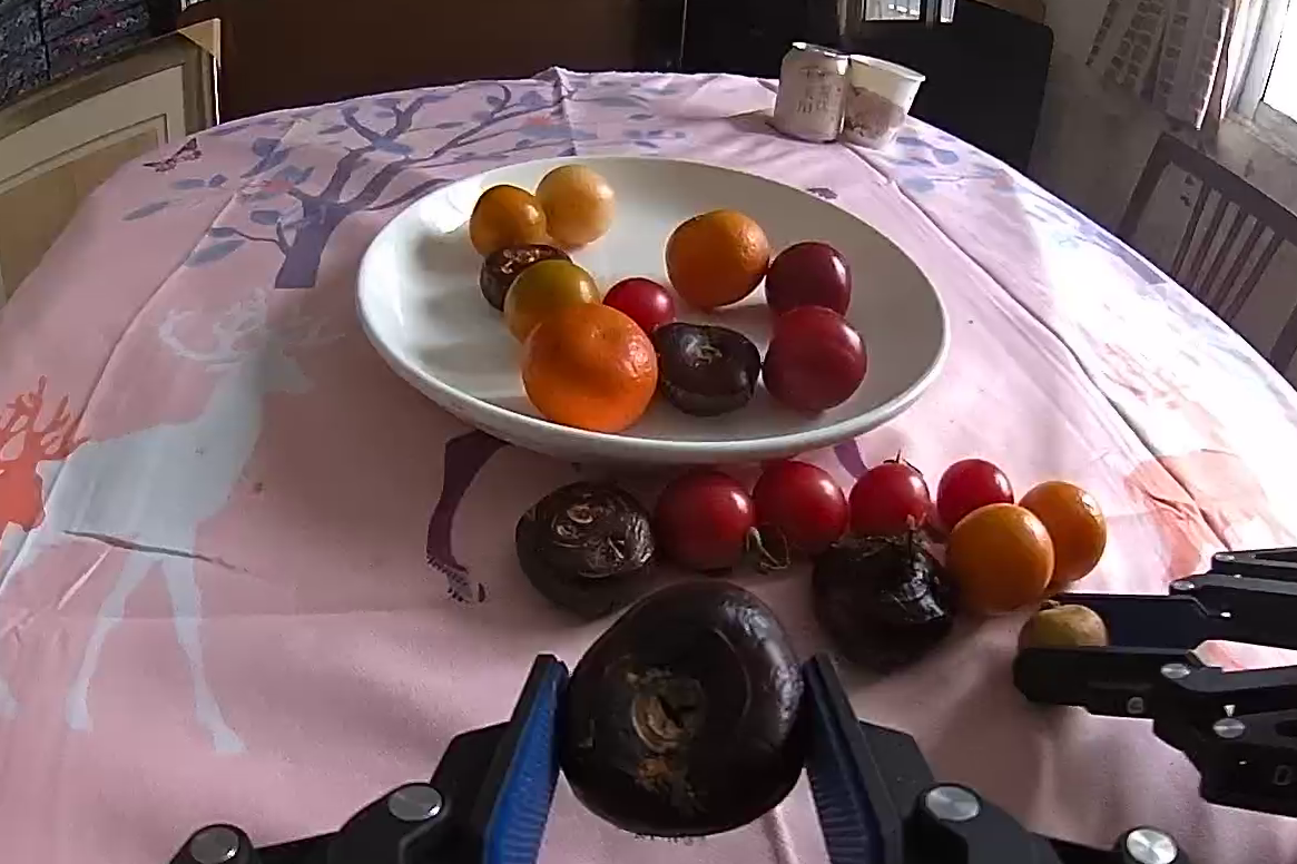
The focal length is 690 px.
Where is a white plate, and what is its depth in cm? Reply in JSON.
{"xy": [421, 303], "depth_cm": 27.2}
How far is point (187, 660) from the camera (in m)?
0.159
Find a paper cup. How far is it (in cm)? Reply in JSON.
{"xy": [878, 91], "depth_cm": 53.2}
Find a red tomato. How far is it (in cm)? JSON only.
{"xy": [798, 499], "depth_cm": 20.5}
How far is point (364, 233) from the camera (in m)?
0.343
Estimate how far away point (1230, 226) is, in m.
0.705
